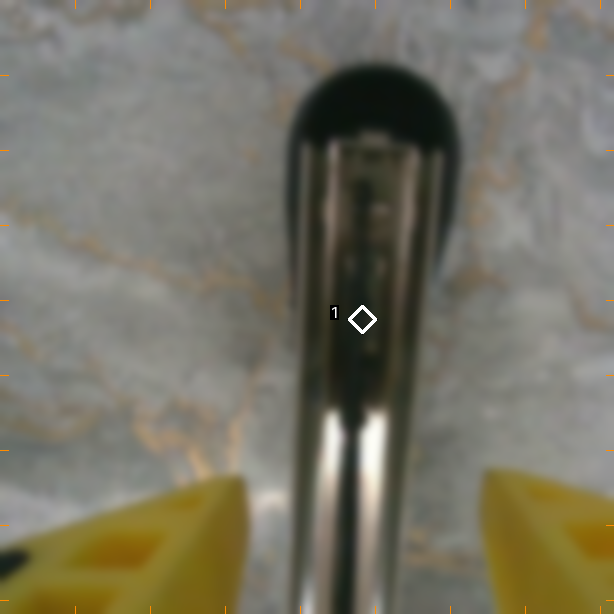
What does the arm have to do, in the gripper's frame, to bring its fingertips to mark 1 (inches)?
Left: 0.0 inches / up: 1.3 inches / forward: 0.3 inches
